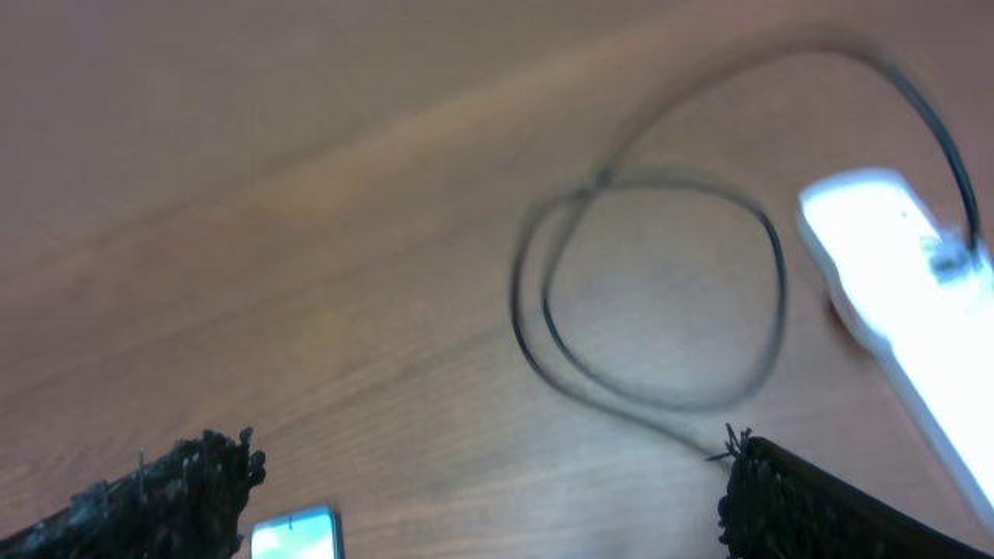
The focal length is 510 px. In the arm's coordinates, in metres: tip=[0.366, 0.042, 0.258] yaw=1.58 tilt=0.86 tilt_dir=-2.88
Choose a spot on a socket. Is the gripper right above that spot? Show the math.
Socket: at (898, 292)
Going straight down, the gripper lands at: (609, 482)
Error right in the image ≈ 0.168 m
Error up in the image ≈ 0.095 m
Image right, in the arm's axes = (cos(yaw), sin(yaw)) = (cos(1.58), sin(1.58)) = (-0.009, 1.000)
Image up, in the arm's axes = (-sin(yaw), cos(yaw)) = (-1.000, -0.009)
Move = error right × image right + error up × image up = 0.168 × (-0.009, 1.000) + 0.095 × (-1.000, -0.009) = (-0.097, 0.167) m
Goal = tip + move = (0.366, 0.042) + (-0.097, 0.167) = (0.269, 0.209) m
Length of the move = √((-0.097)² + 0.167²) = 0.193 m
Lined up (within 0.02 m)? 0.193 ≥ 0.02, so no
